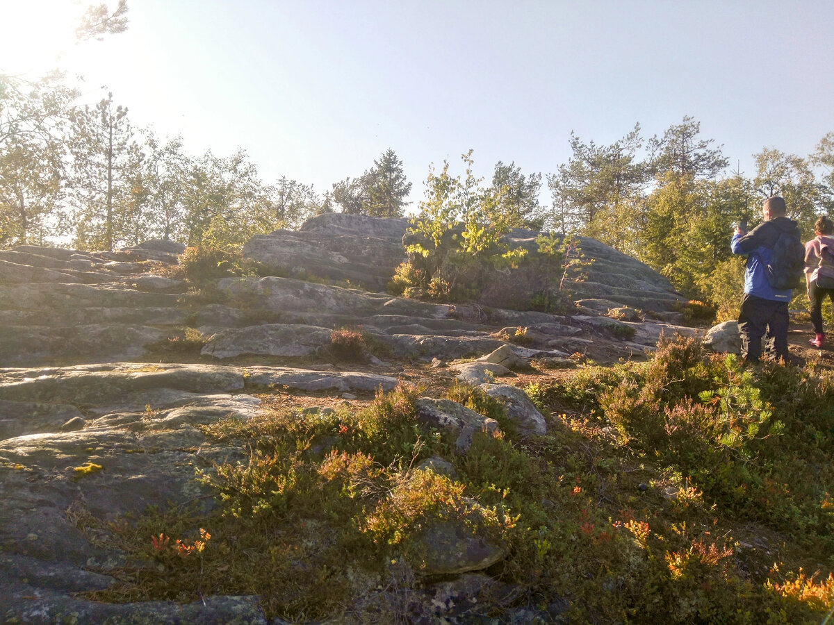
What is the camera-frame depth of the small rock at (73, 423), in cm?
569.9
